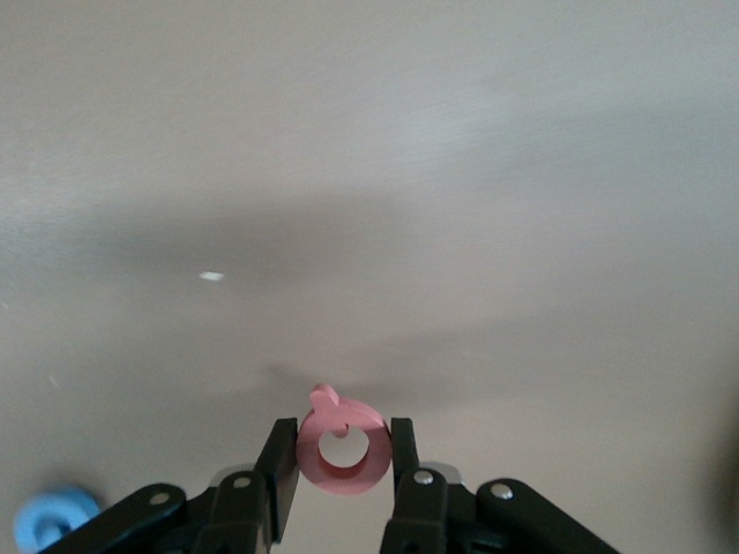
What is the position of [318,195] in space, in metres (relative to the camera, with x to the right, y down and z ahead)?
(-0.022, -0.033, 0.179)

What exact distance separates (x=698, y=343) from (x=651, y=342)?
0.023 metres

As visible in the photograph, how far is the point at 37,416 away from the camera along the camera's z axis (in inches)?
7.40

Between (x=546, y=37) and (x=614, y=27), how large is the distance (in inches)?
1.10

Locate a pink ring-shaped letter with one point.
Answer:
(340, 454)

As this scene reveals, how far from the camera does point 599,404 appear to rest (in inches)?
8.22

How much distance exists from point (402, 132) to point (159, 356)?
0.136m

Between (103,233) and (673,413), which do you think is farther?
(673,413)

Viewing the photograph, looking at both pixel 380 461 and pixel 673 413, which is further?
pixel 673 413

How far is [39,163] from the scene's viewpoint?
0.168m

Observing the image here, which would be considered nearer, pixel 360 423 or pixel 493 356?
pixel 360 423

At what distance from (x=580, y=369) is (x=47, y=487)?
244 mm

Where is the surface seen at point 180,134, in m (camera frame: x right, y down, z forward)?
(-0.073, -0.055, 0.170)

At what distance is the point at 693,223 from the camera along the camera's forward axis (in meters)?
0.194

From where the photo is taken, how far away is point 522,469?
0.212 metres

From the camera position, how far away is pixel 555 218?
188 mm

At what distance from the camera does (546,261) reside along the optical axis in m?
0.192

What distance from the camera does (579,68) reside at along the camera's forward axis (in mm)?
176
